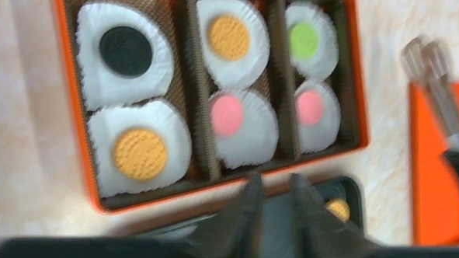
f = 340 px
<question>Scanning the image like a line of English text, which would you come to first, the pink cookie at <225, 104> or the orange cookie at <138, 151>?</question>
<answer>the orange cookie</answer>
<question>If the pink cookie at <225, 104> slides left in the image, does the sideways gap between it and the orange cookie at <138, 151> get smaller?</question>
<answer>yes</answer>
